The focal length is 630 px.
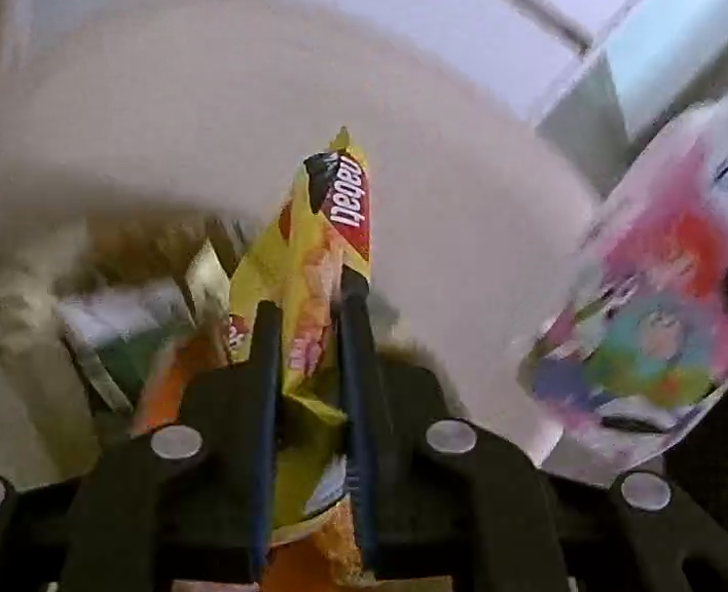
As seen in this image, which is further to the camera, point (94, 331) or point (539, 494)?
point (94, 331)

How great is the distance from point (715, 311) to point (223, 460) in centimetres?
15.7

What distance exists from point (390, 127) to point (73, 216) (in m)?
0.15

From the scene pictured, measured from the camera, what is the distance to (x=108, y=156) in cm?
24.7

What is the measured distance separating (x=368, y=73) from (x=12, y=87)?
0.519 feet

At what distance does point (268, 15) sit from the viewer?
250mm

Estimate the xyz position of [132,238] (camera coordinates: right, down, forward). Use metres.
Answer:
(-0.098, -0.022, 0.256)

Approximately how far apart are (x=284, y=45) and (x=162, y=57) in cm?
5.3

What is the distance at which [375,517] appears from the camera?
0.253 feet

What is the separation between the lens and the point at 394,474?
0.273 feet

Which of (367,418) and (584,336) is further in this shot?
(584,336)

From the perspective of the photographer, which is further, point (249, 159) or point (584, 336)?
point (249, 159)

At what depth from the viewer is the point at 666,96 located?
241.3 cm

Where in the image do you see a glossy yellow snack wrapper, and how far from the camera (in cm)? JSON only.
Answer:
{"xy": [300, 262], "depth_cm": 12.8}

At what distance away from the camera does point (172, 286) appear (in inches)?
10.95

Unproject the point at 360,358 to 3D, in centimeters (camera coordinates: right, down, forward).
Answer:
(-0.1, 1.0, 10.6)

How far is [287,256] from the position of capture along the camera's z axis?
0.431 ft

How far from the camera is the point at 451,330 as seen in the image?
1.112 feet
